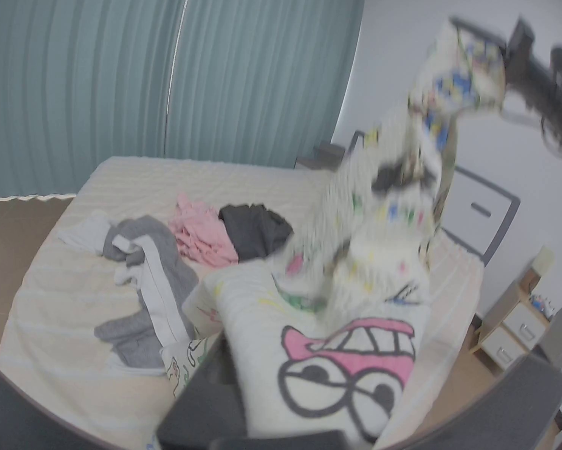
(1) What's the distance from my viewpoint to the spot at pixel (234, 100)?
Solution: About 1.31 meters.
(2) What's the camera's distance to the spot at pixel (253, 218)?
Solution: Roughly 0.50 meters from the viewpoint.
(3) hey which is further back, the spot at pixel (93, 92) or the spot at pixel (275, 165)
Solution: It would be the spot at pixel (275, 165).
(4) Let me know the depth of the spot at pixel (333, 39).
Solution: Maybe 1.37 meters.
